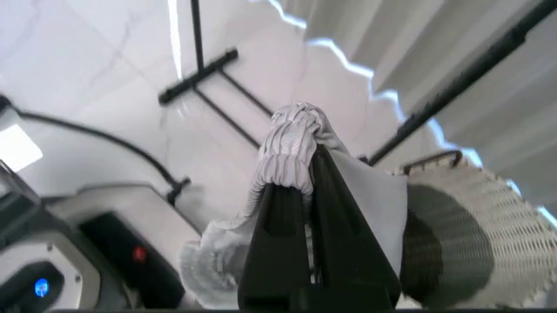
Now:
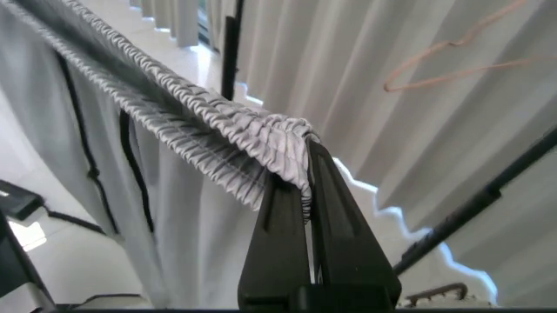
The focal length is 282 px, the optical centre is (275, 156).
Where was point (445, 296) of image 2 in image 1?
[438, 165]
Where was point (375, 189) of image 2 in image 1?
[371, 75]
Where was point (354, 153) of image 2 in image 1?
[349, 34]
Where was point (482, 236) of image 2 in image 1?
[478, 114]
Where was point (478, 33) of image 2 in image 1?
out of view
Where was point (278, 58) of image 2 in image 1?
out of view
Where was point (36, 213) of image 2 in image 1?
[7, 120]
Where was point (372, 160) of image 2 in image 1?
[369, 40]
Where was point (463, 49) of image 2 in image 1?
out of view
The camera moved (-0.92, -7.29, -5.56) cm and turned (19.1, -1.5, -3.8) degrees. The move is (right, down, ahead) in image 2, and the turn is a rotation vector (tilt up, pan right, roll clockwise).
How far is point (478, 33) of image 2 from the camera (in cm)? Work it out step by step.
In image 1: out of view, so can't triangulate
Depth by eye ≈ 85.7 cm
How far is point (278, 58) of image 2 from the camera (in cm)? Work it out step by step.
In image 1: out of view, so can't triangulate
Depth by eye ≈ 145.3 cm
